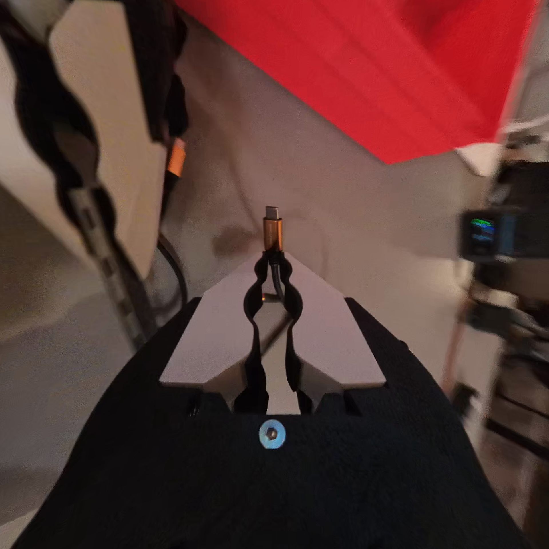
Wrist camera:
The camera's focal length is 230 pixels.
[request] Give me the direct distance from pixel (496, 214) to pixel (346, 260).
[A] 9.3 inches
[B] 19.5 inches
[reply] A
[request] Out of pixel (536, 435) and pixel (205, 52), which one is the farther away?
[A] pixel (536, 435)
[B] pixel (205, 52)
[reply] A
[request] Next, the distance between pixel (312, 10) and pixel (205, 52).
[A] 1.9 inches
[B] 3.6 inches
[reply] B
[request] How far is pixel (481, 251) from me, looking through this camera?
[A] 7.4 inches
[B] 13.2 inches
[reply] B
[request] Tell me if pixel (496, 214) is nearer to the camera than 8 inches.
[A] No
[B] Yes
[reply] A
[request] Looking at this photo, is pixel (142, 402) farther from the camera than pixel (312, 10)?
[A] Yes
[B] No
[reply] B
